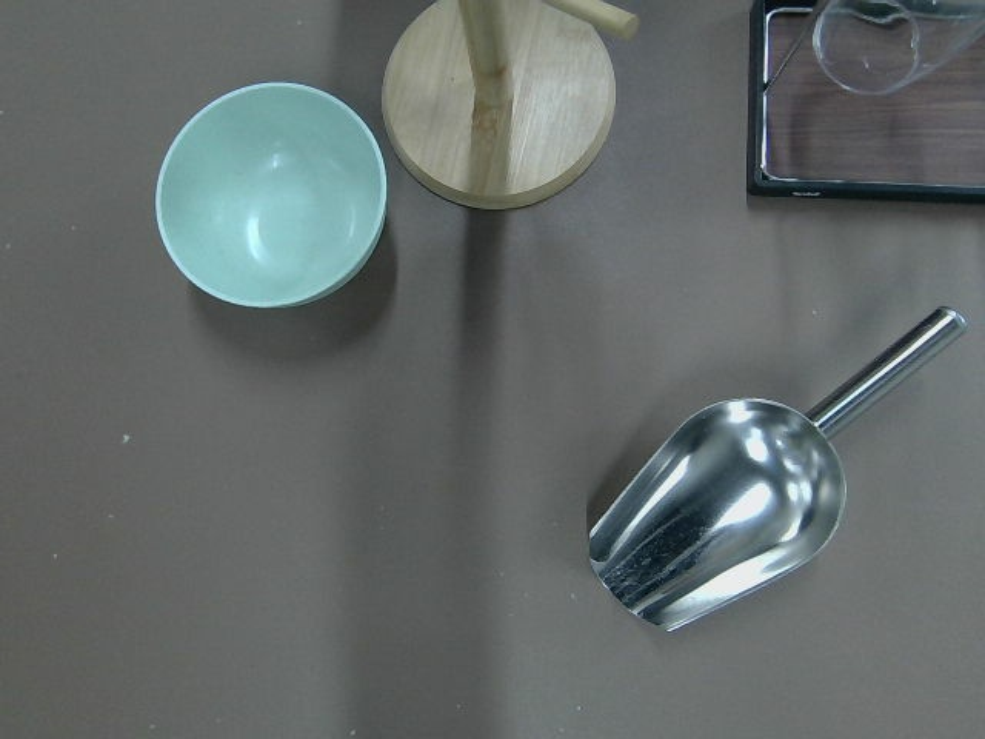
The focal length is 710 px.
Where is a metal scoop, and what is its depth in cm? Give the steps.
Position in the image: (725, 516)
Opposite edges: (756, 399), (827, 543)
Apparent size = sqrt((827 - 756)^2 + (543 - 399)^2) = 161 px
Real size ≈ 8.4 cm
Depth = focal length * real size / apparent size = 710 * 8.4 / 161 = 37.0 cm
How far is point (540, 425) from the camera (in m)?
0.437
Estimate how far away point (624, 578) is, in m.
0.413
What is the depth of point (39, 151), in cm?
48.2
